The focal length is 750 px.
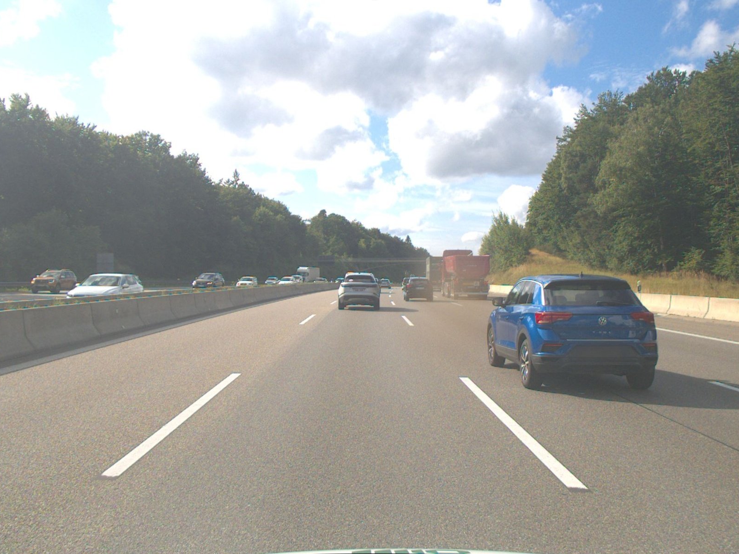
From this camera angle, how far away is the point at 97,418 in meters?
8.02

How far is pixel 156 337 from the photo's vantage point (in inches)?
716

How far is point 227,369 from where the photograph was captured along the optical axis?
12.2m

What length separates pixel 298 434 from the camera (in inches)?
284

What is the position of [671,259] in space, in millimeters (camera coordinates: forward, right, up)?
(77362, 31397, 1714)

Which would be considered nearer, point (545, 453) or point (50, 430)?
point (545, 453)

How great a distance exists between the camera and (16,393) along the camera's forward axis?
9.61 metres

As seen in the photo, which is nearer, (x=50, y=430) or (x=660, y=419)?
(x=50, y=430)

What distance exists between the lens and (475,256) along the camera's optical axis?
5158 cm

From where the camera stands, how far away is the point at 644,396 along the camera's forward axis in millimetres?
9709

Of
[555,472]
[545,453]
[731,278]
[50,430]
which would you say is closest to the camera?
[555,472]

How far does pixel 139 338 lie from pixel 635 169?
6690cm

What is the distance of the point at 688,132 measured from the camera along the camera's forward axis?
75304 millimetres

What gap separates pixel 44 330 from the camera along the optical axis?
1490 cm

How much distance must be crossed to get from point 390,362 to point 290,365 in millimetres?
1845

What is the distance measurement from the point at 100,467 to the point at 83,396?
12.2ft

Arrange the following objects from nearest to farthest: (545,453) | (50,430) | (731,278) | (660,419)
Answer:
(545,453) < (50,430) < (660,419) < (731,278)

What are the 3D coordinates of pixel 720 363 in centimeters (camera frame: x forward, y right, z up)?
(1370, 646, -151)

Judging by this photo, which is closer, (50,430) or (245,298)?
(50,430)

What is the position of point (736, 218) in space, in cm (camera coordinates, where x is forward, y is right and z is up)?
(6200, 3059, 466)

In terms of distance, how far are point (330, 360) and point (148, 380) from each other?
3.73 meters

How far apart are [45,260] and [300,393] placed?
7107 centimetres

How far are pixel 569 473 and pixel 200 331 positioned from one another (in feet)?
51.5
